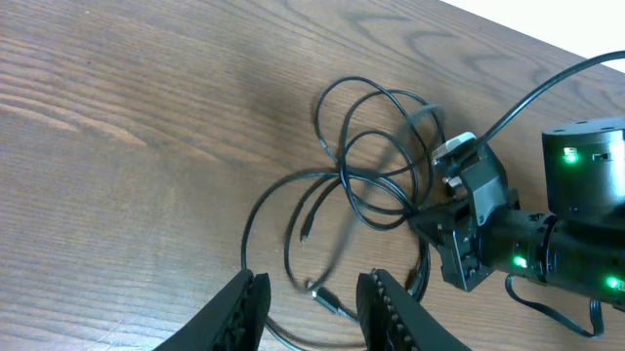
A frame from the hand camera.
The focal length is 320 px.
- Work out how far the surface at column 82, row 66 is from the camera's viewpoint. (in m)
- About 0.322 m
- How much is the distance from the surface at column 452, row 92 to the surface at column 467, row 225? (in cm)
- About 25.9 cm
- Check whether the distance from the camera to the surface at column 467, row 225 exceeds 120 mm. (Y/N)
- Y
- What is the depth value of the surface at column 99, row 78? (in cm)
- About 32.4 cm
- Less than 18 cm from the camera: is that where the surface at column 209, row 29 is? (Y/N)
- N
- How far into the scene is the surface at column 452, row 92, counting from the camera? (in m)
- About 0.466 m
